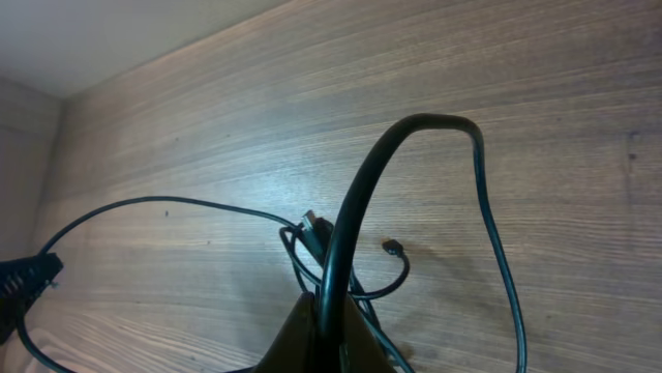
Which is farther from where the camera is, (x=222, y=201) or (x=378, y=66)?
(x=222, y=201)

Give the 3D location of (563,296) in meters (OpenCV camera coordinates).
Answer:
(0.197, 0.093, 0.277)

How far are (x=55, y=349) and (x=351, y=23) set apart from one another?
2.638ft

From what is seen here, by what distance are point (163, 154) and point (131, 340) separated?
31.3 cm

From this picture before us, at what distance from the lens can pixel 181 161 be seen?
0.571 metres

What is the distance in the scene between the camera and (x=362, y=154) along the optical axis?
0.399 m

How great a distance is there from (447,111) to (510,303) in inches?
7.75

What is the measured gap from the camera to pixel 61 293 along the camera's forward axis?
681 mm

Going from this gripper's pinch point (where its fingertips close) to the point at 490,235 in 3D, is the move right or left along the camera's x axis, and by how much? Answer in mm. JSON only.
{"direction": "right", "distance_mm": 149}

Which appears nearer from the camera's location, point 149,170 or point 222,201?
point 222,201

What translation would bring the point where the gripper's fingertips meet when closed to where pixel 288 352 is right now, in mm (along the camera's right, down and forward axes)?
(-7, -4, -34)

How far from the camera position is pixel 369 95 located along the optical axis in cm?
41.1

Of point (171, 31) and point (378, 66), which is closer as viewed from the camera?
point (378, 66)

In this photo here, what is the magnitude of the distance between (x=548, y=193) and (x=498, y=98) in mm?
105

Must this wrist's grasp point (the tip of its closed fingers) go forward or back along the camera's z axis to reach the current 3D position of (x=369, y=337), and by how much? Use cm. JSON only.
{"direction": "back", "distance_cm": 2.8}

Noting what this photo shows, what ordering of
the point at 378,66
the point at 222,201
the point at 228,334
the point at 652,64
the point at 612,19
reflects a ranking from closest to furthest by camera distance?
1. the point at 652,64
2. the point at 612,19
3. the point at 378,66
4. the point at 228,334
5. the point at 222,201

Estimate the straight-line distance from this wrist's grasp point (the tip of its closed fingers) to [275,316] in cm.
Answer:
34.8

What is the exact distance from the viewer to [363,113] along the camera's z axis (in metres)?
0.411

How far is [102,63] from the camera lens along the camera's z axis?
2.343 feet

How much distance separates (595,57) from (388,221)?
0.799ft

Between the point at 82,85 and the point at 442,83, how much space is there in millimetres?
849

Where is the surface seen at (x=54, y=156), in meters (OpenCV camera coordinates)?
(-0.688, -0.073, 0.836)

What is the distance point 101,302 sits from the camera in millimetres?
604

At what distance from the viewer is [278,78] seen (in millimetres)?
495

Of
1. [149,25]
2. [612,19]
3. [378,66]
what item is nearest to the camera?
[612,19]

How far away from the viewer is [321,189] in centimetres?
41.8

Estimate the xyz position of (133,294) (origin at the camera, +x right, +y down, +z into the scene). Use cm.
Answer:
(-32.6, 18.3, 56.0)
